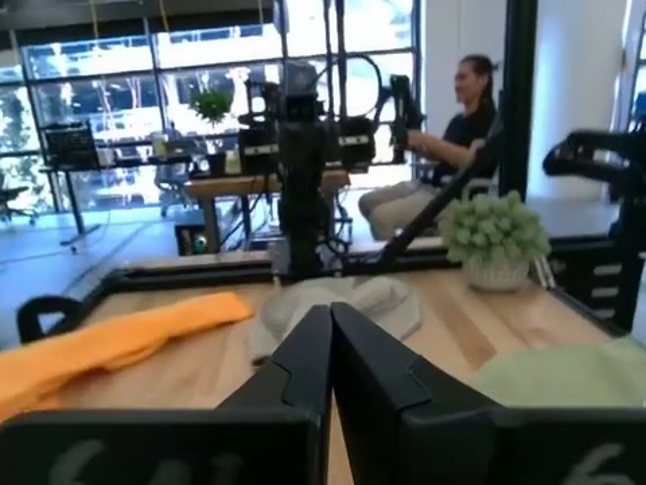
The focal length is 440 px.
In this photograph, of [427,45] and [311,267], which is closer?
[311,267]

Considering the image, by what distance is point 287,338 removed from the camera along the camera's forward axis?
82 millimetres

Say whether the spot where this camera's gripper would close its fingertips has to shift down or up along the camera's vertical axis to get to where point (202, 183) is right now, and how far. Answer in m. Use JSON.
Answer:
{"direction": "up", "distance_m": 0.302}

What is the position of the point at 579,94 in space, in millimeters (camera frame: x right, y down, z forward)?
(2259, -1305, 4049)

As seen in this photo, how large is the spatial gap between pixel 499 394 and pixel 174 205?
4.558 meters

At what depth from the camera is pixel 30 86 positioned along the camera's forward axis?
4.169 m

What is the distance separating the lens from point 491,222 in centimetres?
67.1

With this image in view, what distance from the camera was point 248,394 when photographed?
6.2 centimetres

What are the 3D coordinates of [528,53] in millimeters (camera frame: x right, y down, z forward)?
(348, -323, 773)

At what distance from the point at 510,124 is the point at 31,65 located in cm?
492.9

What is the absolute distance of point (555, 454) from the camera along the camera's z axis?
37 millimetres

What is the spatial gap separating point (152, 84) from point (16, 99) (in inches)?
56.06

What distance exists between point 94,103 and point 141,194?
1030 mm

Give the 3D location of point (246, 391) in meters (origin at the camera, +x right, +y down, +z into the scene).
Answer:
(-0.011, 0.022, 0.063)

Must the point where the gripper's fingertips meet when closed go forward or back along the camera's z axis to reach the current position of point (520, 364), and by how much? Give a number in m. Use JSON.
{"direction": "forward", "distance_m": 0.392}

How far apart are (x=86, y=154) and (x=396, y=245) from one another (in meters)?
4.439

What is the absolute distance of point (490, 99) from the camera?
271.6 cm

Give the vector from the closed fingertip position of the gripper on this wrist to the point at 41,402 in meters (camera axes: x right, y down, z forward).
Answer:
(-0.312, 0.156, 0.342)

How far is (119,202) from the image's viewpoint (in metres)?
4.550

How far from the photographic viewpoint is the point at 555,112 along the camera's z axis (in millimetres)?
4106

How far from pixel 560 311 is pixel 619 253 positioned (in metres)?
0.321

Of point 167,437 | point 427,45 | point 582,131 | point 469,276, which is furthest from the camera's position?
point 427,45

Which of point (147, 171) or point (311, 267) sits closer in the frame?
point (311, 267)

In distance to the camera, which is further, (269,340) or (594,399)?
(269,340)

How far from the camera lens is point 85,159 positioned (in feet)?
14.176

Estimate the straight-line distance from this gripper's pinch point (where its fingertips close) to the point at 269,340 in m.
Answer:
0.481

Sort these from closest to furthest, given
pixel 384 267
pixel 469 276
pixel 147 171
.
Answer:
pixel 469 276 < pixel 384 267 < pixel 147 171
